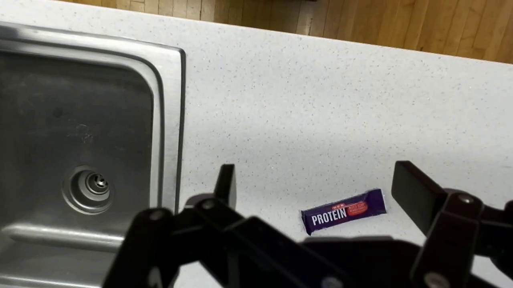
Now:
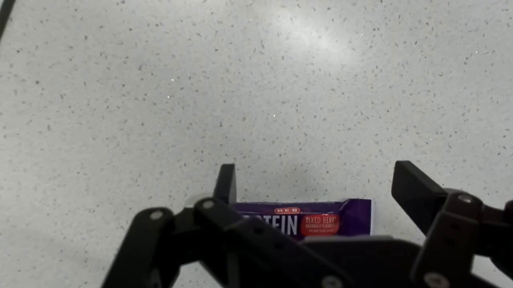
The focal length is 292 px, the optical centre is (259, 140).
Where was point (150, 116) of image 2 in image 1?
[258, 181]
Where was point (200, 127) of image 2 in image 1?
[283, 179]
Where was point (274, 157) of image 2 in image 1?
[324, 182]
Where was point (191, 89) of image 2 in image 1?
[273, 163]
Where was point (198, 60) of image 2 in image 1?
[272, 149]
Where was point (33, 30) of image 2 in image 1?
[193, 161]
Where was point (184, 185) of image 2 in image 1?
[283, 207]
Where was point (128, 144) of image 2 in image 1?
[251, 197]
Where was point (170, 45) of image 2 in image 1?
[257, 146]
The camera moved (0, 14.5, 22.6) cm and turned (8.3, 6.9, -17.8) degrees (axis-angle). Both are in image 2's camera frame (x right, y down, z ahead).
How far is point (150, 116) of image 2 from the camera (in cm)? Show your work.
Same point in image 1: (258, 181)
Lens distortion: small
With the camera's turn undone = (258, 181) rotated by (-8.3, -6.9, 17.8) degrees = (203, 217)
Shift in y = 217 - 116 = 101 px
Pixels from centre = 217 - 140 = 77 px
Depth = (focal length * move down - pixels from centre * move ahead) / shift = (292 * 14.5 - 77 * 22.6) / 101 = (4234 - 1740.2) / 101 = 2493.8 / 101 = 24.7 cm
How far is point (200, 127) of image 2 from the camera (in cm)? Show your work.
Same point in image 1: (283, 179)
Lens distortion: small
With the camera's turn undone = (283, 179) rotated by (-8.3, -6.9, 17.8) degrees = (228, 223)
Shift in y = 223 - 127 = 96 px
Pixels from centre = 223 - 140 = 83 px
Depth = (focal length * move down - pixels from centre * move ahead) / shift = (292 * 14.5 - 83 * 22.6) / 96 = (4234 - 1875.8) / 96 = 2358.2 / 96 = 24.6 cm
